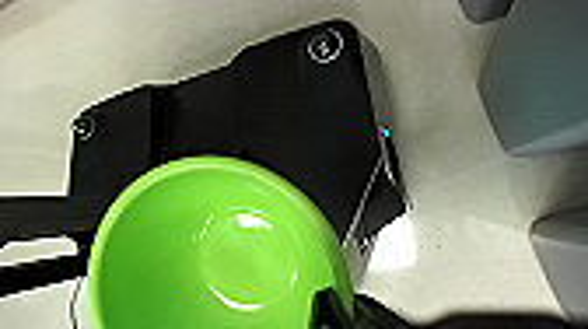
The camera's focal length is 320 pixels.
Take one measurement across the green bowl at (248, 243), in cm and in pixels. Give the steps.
Real size ≈ 11.9 cm
Edges: (92, 243), (337, 243)
Size in the image = 337 - 92 = 245 px
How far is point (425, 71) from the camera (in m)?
0.708
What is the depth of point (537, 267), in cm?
61.5
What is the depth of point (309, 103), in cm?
48.9
